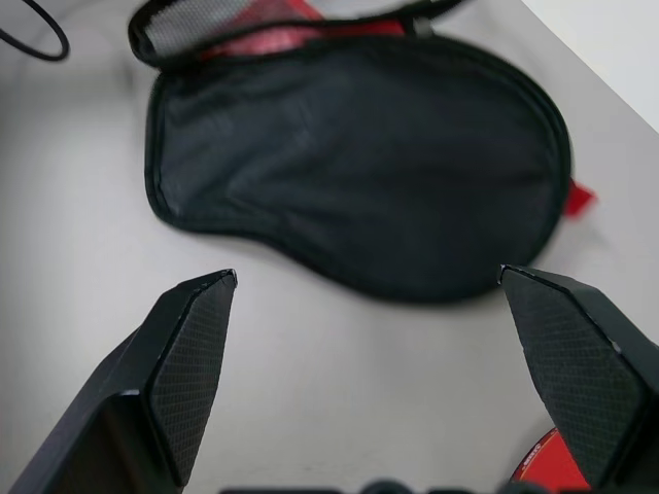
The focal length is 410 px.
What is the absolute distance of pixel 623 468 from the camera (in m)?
0.064

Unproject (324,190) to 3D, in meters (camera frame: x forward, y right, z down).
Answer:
(0.271, 0.001, -0.038)

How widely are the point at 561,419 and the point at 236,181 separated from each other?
231mm

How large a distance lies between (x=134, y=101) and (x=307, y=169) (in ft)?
0.525

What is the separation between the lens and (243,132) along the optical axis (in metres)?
0.283

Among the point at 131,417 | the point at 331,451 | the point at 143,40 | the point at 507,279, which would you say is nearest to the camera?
the point at 131,417

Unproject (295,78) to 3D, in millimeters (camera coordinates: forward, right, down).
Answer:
(296, -21, -124)

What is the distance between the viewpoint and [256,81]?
11.61 inches

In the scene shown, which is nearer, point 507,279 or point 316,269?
point 507,279

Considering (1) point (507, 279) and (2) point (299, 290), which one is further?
(2) point (299, 290)

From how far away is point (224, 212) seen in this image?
10.27 inches

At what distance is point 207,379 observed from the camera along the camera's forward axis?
0.083 m

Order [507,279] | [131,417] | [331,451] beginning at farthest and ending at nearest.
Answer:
[331,451] → [507,279] → [131,417]

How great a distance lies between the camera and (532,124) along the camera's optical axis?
0.310 meters

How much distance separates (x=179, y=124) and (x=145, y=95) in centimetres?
6.7

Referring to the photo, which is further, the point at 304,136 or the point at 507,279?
the point at 304,136

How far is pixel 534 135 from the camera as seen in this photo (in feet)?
1.004

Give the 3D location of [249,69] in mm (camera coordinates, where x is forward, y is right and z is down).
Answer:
(296, -54, -131)

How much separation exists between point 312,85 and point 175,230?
142 mm

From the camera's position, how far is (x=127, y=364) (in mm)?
63

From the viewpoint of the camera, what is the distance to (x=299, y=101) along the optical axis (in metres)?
0.292

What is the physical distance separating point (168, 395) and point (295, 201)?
8.24 inches
